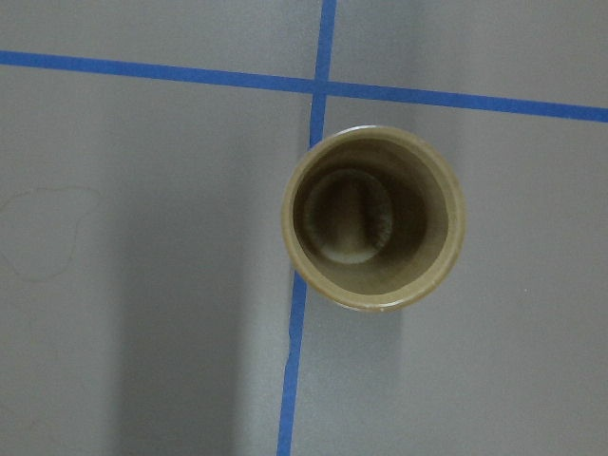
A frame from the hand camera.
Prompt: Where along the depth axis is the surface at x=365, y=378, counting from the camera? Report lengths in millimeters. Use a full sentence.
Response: In this image, the depth of the surface at x=365, y=378 is roughly 328 millimeters.

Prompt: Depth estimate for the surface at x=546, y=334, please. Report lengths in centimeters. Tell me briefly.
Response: The surface at x=546, y=334 sits 32.6 centimeters from the camera.

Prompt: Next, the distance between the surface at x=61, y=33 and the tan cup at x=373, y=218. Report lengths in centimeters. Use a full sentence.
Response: Measured in 3D, the distance from the surface at x=61, y=33 to the tan cup at x=373, y=218 is 26.4 centimeters.

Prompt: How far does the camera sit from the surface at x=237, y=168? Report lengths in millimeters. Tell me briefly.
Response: The depth of the surface at x=237, y=168 is 322 millimeters.

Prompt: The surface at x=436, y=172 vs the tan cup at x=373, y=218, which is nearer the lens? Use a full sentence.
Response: In the depth comparison of the surface at x=436, y=172 and the tan cup at x=373, y=218, the closer one is the surface at x=436, y=172.

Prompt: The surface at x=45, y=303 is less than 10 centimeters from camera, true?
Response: No

